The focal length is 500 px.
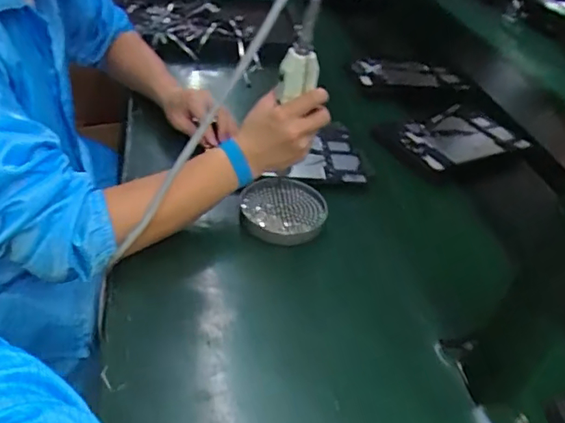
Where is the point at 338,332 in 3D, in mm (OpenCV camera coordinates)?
(59, 128, 533)

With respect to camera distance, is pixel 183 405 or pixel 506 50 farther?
pixel 506 50

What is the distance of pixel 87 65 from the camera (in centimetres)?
92.6

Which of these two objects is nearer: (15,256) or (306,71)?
(15,256)

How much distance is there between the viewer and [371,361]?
50.8 cm

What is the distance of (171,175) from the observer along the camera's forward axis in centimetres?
53.6

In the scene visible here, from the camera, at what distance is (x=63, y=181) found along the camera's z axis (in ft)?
1.723

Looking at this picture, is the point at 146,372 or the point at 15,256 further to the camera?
the point at 15,256

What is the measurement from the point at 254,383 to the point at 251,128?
0.301m

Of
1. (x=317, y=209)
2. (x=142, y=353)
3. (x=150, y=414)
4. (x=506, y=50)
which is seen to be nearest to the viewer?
(x=150, y=414)

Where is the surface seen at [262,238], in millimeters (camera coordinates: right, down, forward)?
(-25, 34, 642)

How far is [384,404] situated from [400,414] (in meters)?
0.017

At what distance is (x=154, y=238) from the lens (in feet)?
1.871

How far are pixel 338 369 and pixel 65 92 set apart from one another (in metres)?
0.517

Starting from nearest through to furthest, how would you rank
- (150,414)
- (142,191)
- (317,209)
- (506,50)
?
(150,414)
(142,191)
(317,209)
(506,50)

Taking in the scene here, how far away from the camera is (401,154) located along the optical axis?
0.844m

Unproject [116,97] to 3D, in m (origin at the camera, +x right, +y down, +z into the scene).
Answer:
(-0.338, -0.232, 1.027)

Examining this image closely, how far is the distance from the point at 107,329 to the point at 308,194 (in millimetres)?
317

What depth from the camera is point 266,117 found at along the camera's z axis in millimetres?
609

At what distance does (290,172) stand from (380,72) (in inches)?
18.45

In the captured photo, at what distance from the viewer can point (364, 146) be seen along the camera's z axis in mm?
838

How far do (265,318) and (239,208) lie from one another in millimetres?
182

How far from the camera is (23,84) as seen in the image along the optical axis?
0.527 meters
